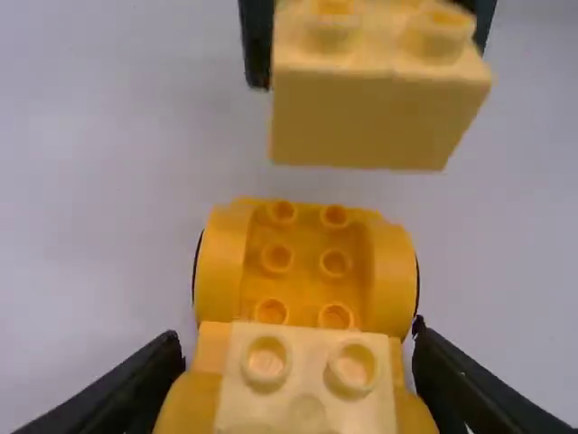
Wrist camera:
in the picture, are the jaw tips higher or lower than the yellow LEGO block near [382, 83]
lower
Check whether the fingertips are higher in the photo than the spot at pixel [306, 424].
yes
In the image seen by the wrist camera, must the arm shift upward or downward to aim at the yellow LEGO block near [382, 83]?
up
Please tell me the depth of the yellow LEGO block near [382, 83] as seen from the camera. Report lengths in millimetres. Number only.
50
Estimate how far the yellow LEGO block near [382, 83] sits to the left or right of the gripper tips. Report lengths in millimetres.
12 to the right
